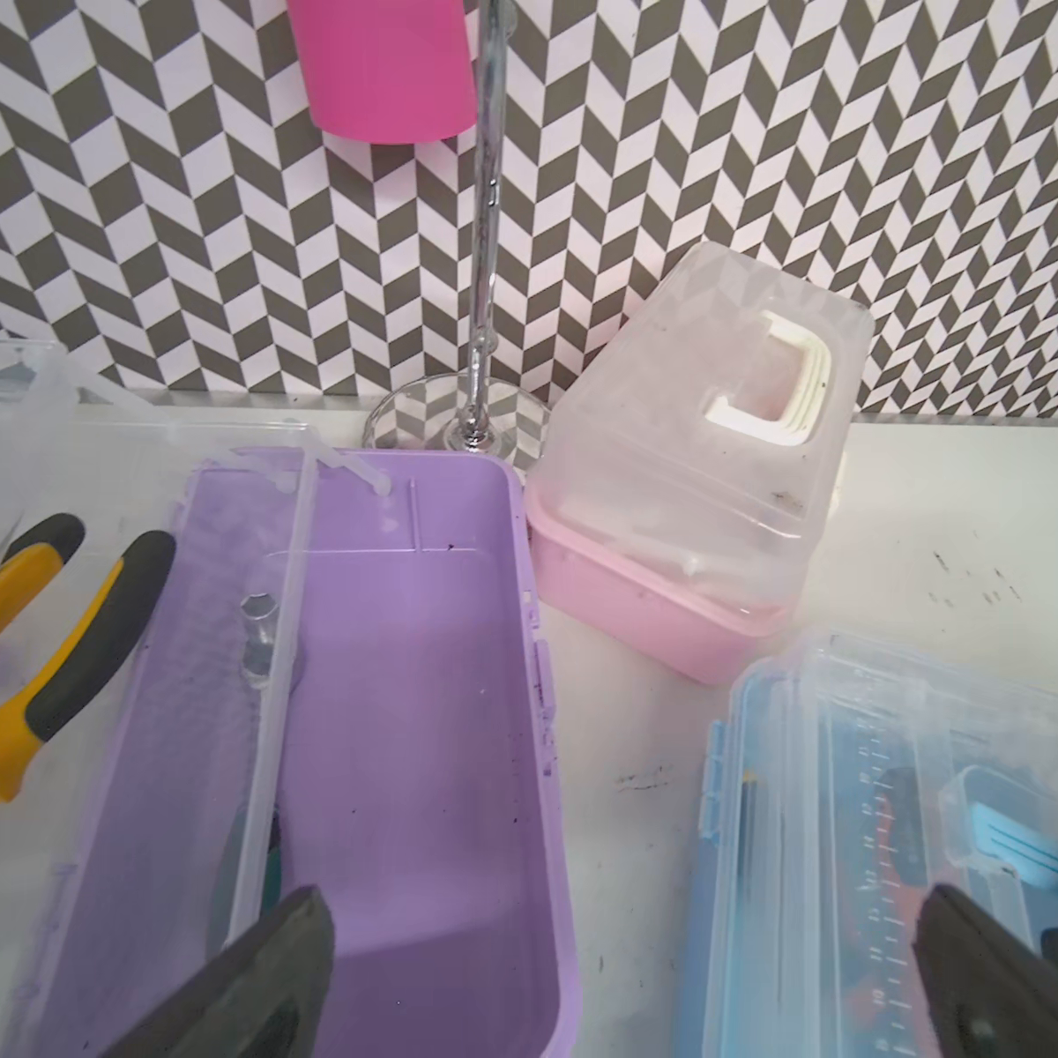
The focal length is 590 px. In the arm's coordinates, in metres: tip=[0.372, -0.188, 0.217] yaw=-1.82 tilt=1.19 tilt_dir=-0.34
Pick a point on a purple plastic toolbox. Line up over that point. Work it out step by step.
Purple plastic toolbox: at (415, 687)
Spot straight below the gripper: (479, 1020)
Error right in the picture ≈ -0.050 m
Error up in the picture ≈ 0.138 m
Picture right, in the arm's axes = (cos(yaw), sin(yaw)) = (cos(-1.82), sin(-1.82)) = (-0.247, -0.969)
Picture up, in the arm's axes = (-sin(yaw), cos(yaw)) = (0.969, -0.247)
Move = error right * picture right + error up * picture up = -0.050 * (-0.247, -0.969) + 0.138 * (0.969, -0.247) = (0.146, 0.014) m
Goal = tip + move = (0.372, -0.188) + (0.146, 0.014) = (0.518, -0.174) m
Distance to move = sqrt(0.146^2 + 0.014^2) = 0.147 m
Lined up before moving (within 0.02 m)? 0.147 >= 0.02, so no
